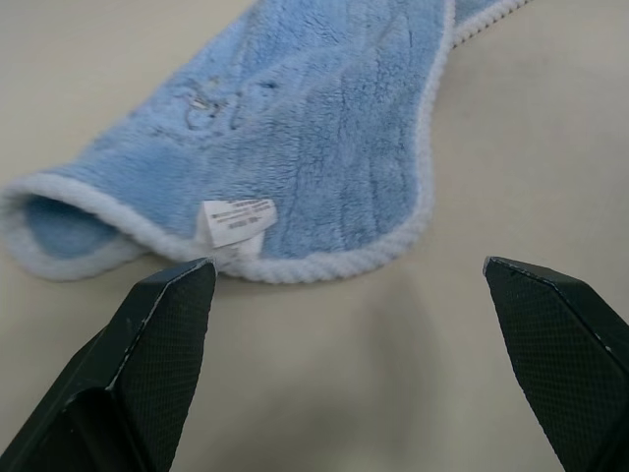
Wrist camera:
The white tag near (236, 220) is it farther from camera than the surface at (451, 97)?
no
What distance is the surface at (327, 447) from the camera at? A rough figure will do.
I'd say 11 cm.
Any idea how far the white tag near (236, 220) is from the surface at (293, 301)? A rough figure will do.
approx 3 cm
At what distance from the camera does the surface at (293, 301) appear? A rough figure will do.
Around 13 cm.
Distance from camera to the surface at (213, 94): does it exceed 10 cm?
yes
